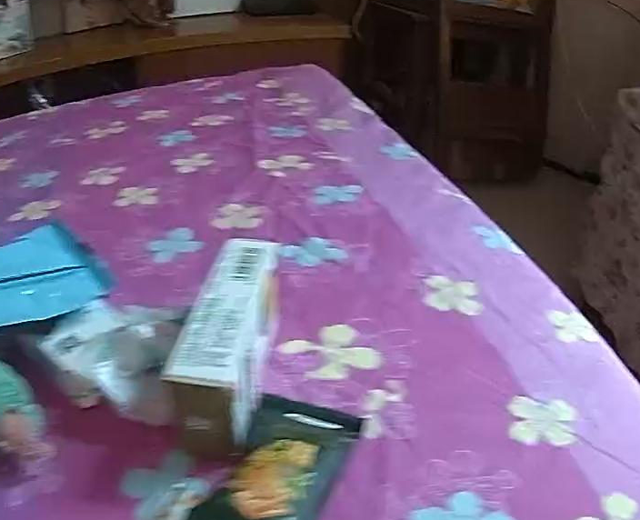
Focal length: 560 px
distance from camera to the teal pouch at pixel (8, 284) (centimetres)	26.7
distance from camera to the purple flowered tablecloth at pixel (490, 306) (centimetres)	33.8
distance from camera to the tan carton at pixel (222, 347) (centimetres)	22.1
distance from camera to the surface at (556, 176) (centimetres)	165.5
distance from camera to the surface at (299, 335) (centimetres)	30.4
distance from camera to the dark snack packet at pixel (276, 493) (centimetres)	18.6
